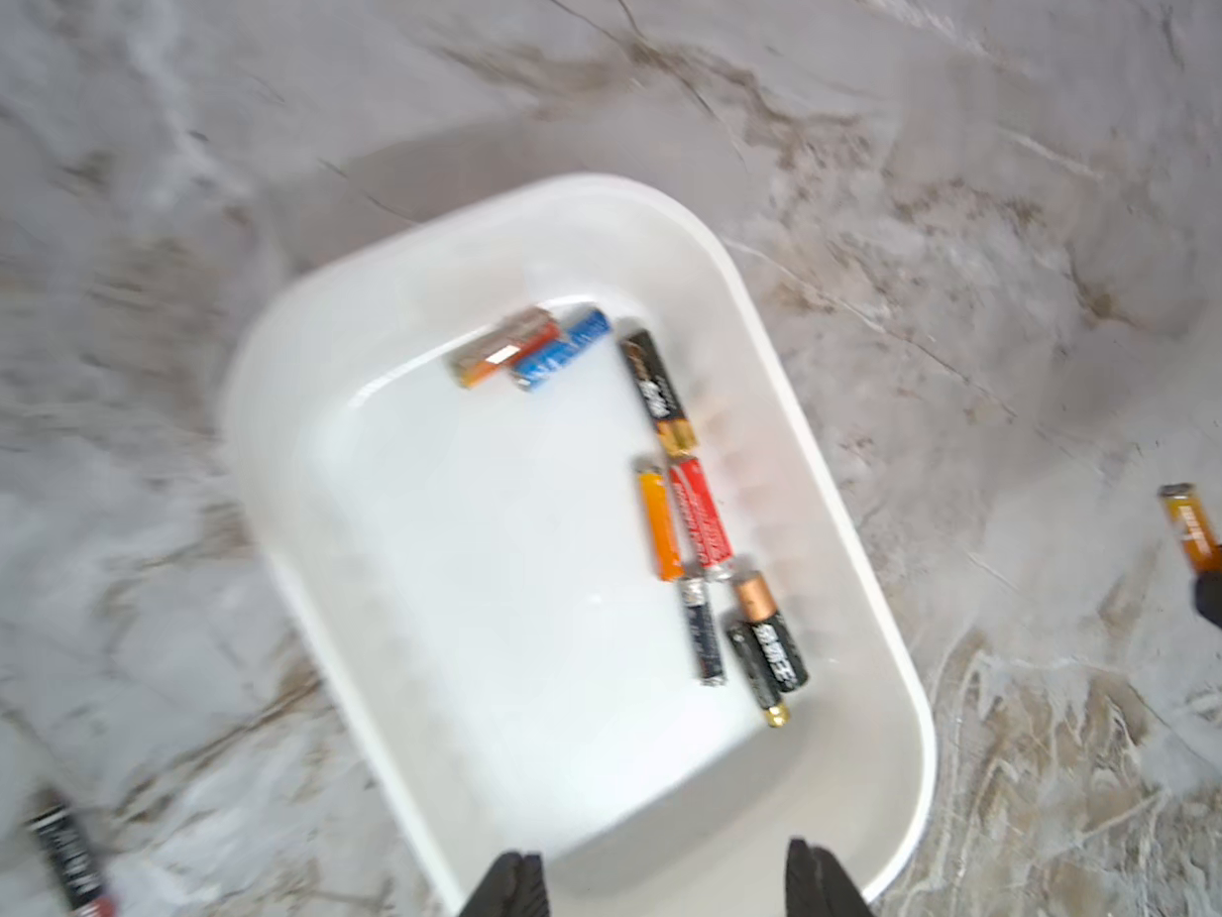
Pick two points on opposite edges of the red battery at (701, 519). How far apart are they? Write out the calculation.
True size ≈ 5.0 cm
Edge pixels: (680, 458), (722, 578)
Size in pixels = √((722 − 680)² + (578 − 458)²) = 127 px
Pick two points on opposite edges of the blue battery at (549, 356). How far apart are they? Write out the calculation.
True size ≈ 4.4 cm
Edge pixels: (515, 382), (606, 316)
Size in pixels = √((606 − 515)² + (382 − 316)²) = 112 px
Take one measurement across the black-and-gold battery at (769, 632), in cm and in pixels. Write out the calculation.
True size ≈ 5.0 cm
Edge pixels: (742, 576), (797, 689)
Size in pixels = √((797 − 742)² + (689 − 576)²) = 126 px
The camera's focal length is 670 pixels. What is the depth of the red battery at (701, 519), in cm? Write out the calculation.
Depth = focal length × true size / size in pixels = 670 × 5.0 / 127 = 26.4 cm
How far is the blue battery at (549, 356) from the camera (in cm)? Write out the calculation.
Depth = focal length × true size / size in pixels = 670 × 4.4 / 112 = 26.3 cm
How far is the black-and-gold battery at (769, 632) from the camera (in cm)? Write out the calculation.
Depth = focal length × true size / size in pixels = 670 × 5.0 / 126 = 26.6 cm
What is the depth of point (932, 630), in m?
0.313
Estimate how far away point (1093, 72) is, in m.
0.350
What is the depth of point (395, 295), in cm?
21.6
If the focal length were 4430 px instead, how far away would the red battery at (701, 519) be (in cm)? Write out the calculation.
Depth = focal length × true size / size in pixels = 4430 × 5.0 / 127 = 174.4 cm
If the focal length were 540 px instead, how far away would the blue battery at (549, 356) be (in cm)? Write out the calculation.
Depth = focal length × true size / size in pixels = 540 × 4.4 / 112 = 21.2 cm
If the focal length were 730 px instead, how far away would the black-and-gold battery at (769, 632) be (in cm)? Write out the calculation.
Depth = focal length × true size / size in pixels = 730 × 5.0 / 126 = 29.0 cm
